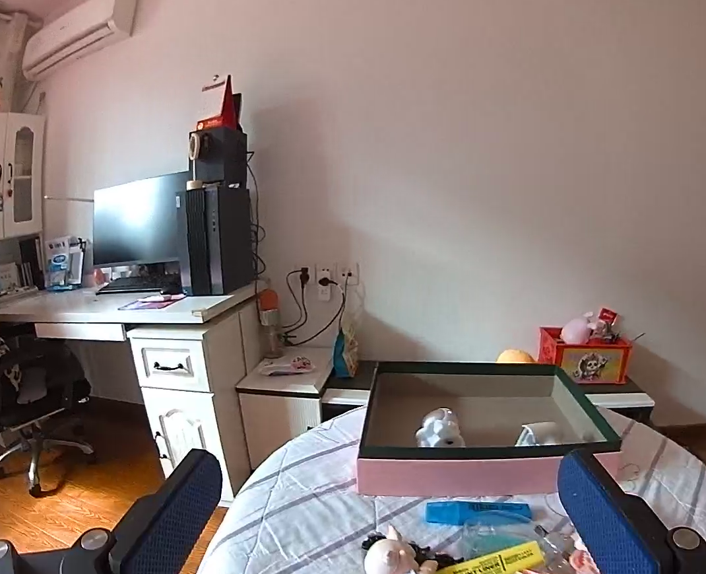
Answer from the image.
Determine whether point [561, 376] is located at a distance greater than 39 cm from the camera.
yep

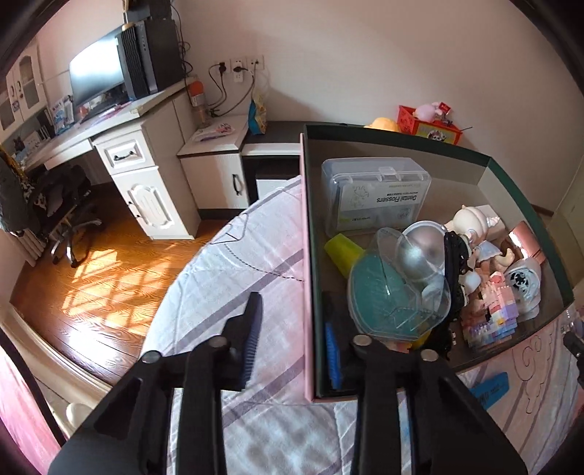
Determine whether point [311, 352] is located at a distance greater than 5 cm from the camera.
yep

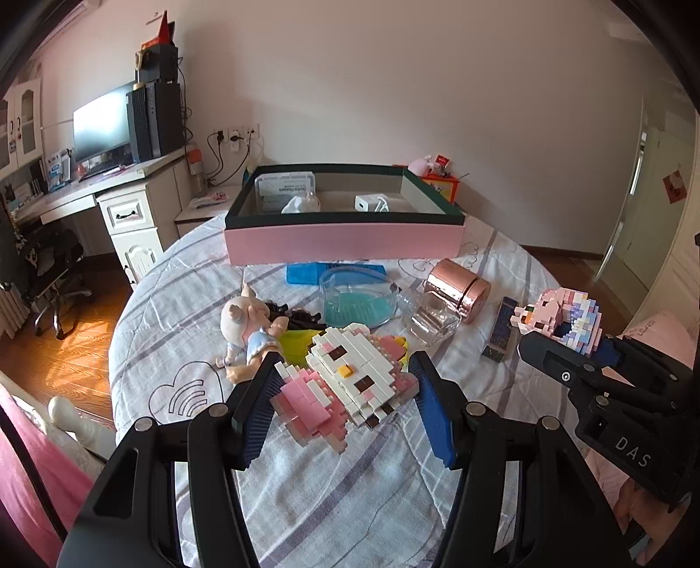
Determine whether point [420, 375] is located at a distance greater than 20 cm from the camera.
nope

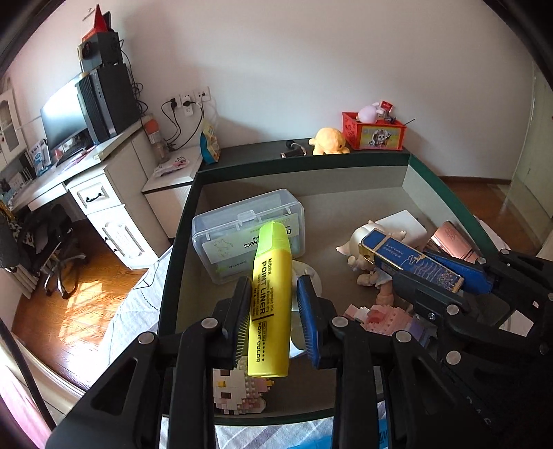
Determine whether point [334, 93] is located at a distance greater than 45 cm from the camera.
yep

